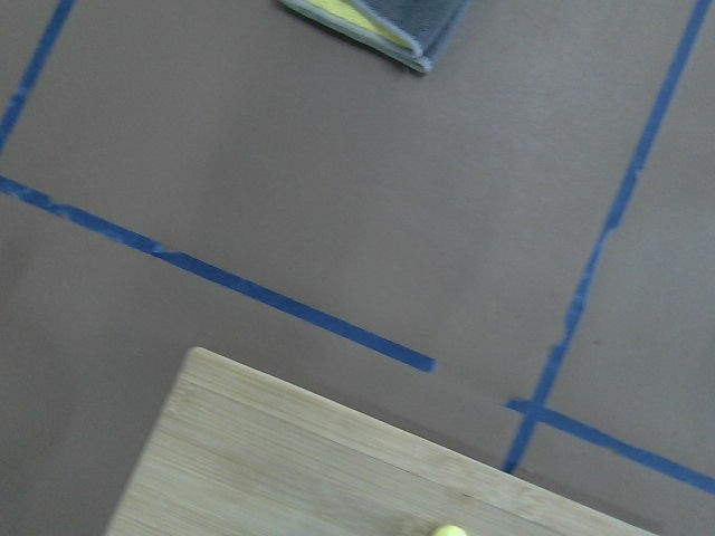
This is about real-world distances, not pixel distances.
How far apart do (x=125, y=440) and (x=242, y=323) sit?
0.104 meters

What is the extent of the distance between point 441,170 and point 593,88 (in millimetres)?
120

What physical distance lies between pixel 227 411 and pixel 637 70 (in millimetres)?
355

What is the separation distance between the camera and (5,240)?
0.334m

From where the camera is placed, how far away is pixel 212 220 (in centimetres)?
33.9

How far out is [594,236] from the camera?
13.65 inches

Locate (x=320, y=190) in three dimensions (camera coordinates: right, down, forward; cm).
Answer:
(-2.6, -5.0, 34.3)

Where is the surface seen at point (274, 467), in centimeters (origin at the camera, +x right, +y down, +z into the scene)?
(-5.2, 12.3, 31.6)

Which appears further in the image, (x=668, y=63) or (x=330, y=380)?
(x=668, y=63)

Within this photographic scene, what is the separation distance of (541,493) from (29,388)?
330mm

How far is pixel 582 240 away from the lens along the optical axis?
13.64 inches

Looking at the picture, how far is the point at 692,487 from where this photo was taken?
1.107ft

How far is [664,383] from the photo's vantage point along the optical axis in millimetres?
342

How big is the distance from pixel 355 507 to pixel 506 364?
131 mm

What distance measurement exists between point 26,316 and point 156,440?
119mm

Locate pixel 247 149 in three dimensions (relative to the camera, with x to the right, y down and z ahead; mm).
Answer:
(-74, -78, 343)

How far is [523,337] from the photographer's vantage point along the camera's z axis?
1.118 ft

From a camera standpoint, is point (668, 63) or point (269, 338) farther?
point (668, 63)

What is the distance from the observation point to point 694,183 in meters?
0.352

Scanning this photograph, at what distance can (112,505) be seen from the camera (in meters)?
0.326
